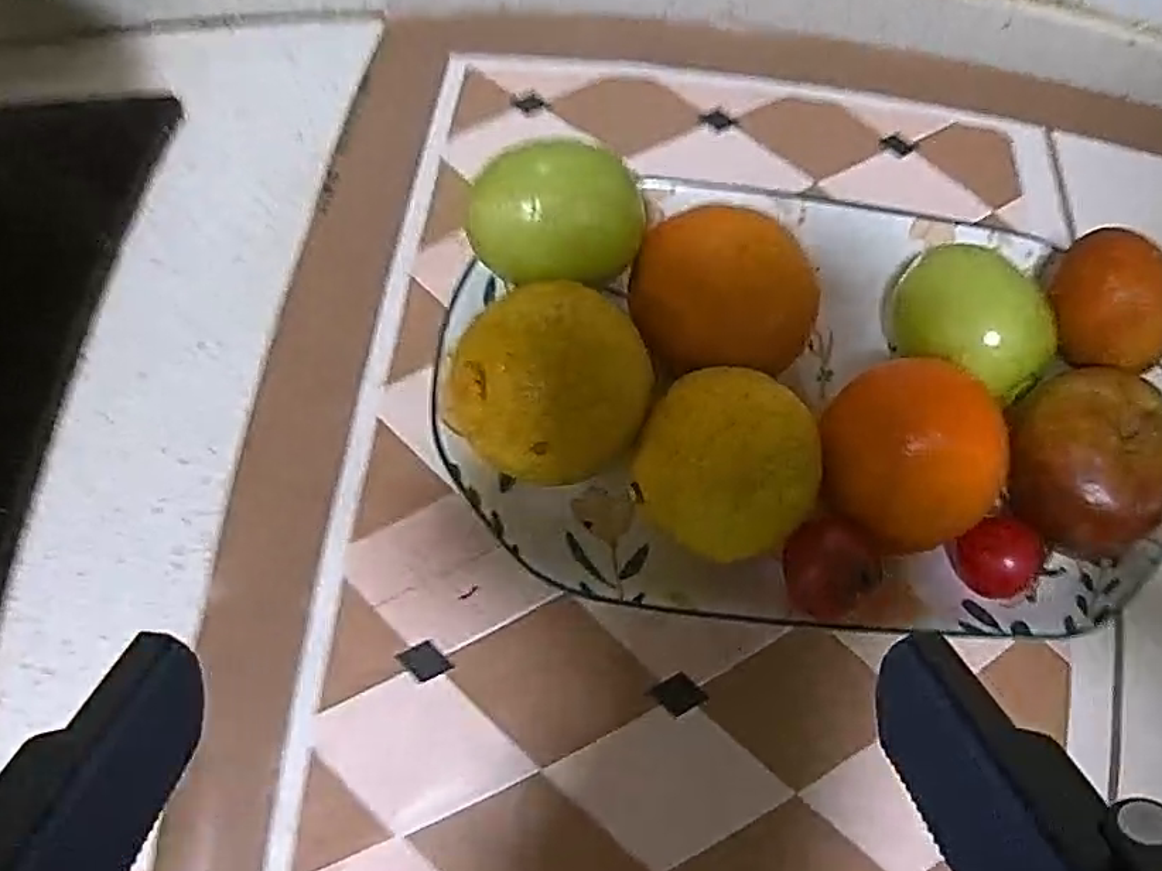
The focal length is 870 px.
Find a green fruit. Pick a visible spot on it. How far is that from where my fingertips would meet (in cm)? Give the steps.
Where the fingertips would meet: at (532, 616), depth ≈ 13.1 cm
Green fruit: at (556, 205), depth ≈ 26.2 cm
Forward = object depth - fingertip depth = 26.2 - 13.1 = 13.1 cm
Right of the fingertips ≈ 0.7 cm
Down from the fingertips ≈ -9.1 cm
Straight-line distance = √(forward² + right² + down²) = √(13.1² + 0.7² + (-9.1)²) = 16.0 cm
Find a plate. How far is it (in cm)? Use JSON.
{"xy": [587, 538], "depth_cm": 27.4}
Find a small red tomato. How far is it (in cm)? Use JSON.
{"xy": [995, 556], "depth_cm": 24.2}
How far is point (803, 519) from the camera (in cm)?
24.2
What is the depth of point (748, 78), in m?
0.370
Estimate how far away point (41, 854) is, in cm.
6.6
